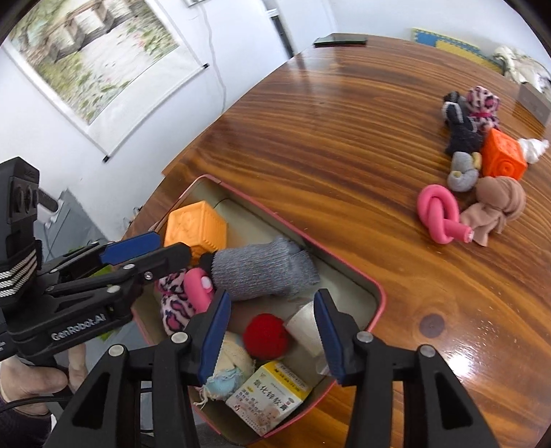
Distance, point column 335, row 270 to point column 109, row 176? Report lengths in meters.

Best guess: 1.123m.

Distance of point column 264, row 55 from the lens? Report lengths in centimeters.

104.5cm, roughly.

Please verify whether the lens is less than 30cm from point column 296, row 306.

yes

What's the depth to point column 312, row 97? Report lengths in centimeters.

Close to 33.4cm.

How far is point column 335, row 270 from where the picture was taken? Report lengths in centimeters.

Point column 335, row 270 sits about 19.5cm away.

